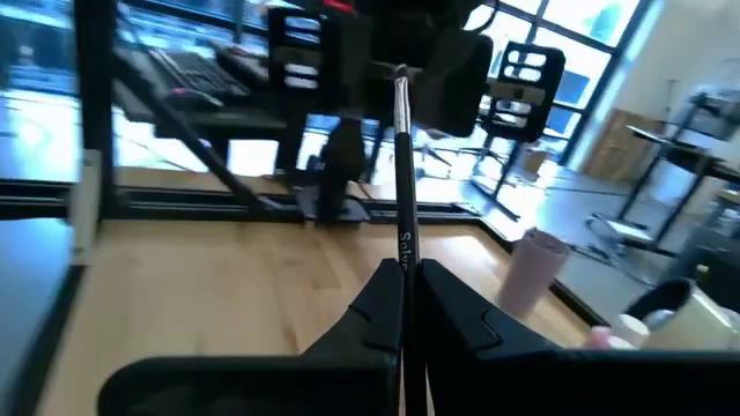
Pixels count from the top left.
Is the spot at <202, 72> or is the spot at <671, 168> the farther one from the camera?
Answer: spot at <671, 168>
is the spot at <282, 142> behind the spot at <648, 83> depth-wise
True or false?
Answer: false
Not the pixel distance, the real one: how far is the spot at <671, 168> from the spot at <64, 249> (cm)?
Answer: 419.7
